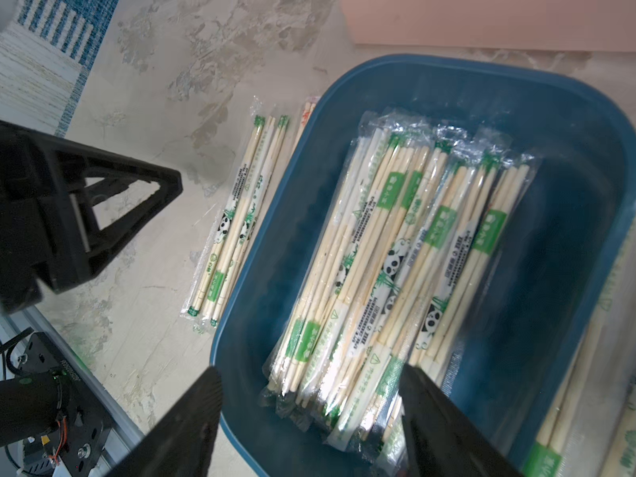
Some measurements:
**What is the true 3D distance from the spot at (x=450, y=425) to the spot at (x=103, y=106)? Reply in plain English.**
My estimate is 55.7 centimetres.

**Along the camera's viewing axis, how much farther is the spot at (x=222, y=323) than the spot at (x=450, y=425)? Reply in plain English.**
The gap is 10.9 centimetres.

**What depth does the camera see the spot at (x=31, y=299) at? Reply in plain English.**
It's 13.4 centimetres away.

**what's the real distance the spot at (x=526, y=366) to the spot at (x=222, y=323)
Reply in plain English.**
The distance is about 17.1 centimetres.

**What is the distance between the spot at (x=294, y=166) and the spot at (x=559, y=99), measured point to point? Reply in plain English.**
Just about 14.3 centimetres.

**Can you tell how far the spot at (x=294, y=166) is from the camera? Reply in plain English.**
Close to 17.9 centimetres.

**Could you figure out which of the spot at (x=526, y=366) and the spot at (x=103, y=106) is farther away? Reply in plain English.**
The spot at (x=103, y=106) sits farther back.

